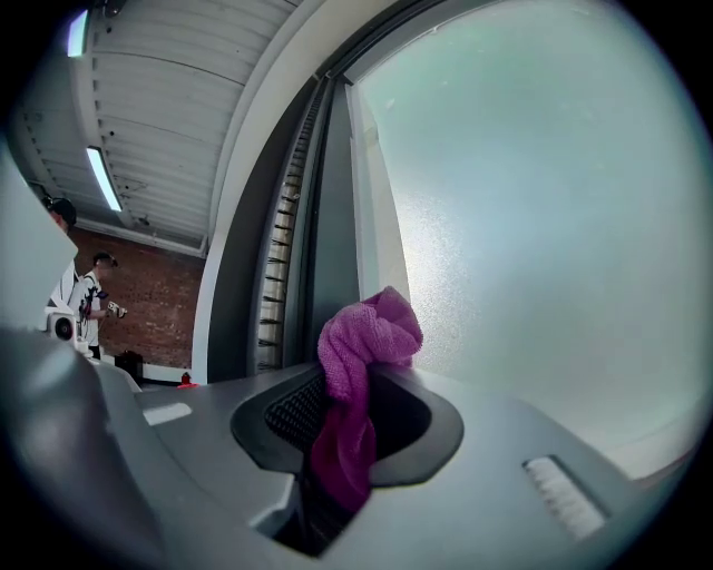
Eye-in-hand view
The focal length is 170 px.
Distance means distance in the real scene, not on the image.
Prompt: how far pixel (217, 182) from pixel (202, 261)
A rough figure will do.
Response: 232 cm.

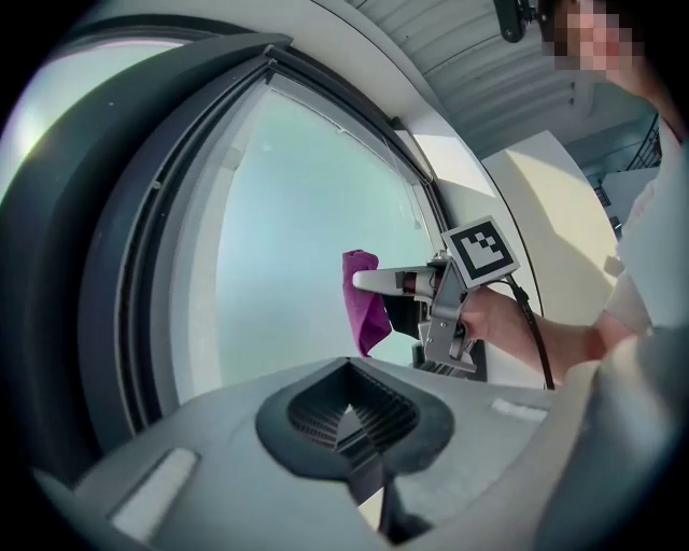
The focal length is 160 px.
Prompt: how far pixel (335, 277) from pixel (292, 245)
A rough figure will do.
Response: 9 cm.

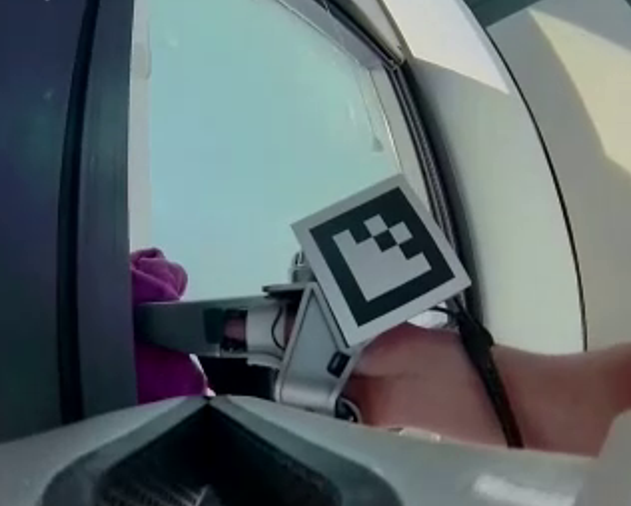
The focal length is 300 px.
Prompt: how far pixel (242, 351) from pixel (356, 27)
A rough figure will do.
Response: 85 cm.

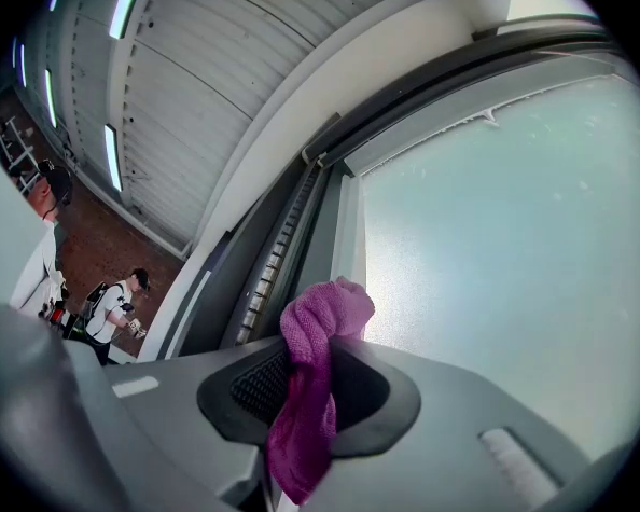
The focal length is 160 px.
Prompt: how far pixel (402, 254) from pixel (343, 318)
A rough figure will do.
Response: 10 cm.

